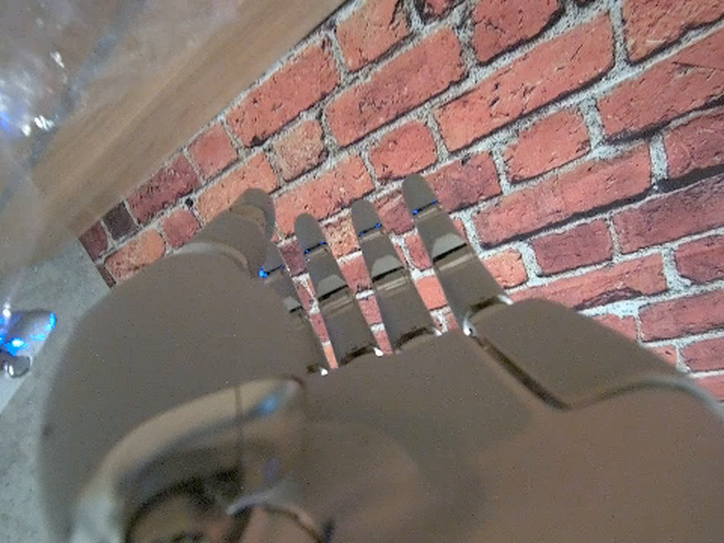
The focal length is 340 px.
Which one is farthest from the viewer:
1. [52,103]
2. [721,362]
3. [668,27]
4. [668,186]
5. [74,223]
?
[74,223]

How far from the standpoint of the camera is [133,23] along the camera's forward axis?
8.64 inches

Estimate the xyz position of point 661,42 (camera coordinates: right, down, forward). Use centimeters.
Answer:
(29.2, -20.7, 37.4)

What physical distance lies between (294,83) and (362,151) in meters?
0.124

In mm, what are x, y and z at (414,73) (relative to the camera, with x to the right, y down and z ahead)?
(60, -220, 421)

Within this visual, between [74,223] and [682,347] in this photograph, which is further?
[74,223]

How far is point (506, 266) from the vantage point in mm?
503

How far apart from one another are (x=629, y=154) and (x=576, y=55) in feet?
0.390

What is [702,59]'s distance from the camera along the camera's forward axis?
1.229 feet

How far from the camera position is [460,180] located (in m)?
0.463

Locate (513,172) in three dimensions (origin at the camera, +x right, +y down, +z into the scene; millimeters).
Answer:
(186, -113, 448)

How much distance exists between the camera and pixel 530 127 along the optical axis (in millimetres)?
425

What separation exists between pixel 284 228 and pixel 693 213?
523 millimetres

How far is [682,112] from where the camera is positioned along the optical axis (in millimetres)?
392

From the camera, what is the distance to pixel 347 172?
490 millimetres

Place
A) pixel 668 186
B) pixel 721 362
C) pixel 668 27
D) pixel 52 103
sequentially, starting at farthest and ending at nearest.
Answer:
pixel 721 362
pixel 668 186
pixel 668 27
pixel 52 103

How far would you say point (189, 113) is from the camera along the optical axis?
427 mm

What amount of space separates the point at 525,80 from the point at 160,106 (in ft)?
1.345

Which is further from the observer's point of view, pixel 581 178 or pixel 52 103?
pixel 581 178

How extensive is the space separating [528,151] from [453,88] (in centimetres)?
11.5

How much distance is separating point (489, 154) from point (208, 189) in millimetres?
437

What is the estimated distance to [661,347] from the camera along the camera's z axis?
51.7cm

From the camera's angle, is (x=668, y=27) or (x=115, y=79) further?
(x=668, y=27)
